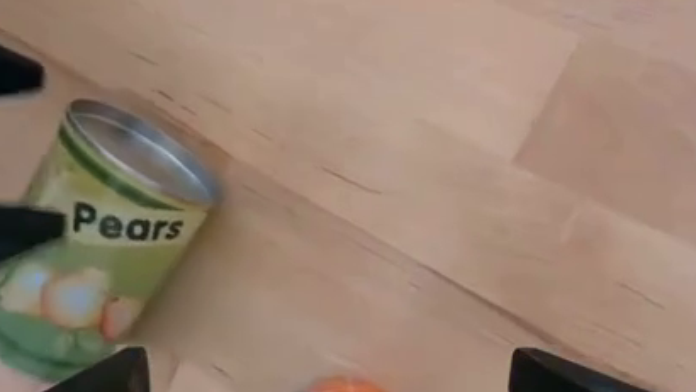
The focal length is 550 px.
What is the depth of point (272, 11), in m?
0.229
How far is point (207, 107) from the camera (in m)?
0.245
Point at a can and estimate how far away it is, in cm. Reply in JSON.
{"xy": [55, 306], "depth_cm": 20.1}
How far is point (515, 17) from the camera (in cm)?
19.0
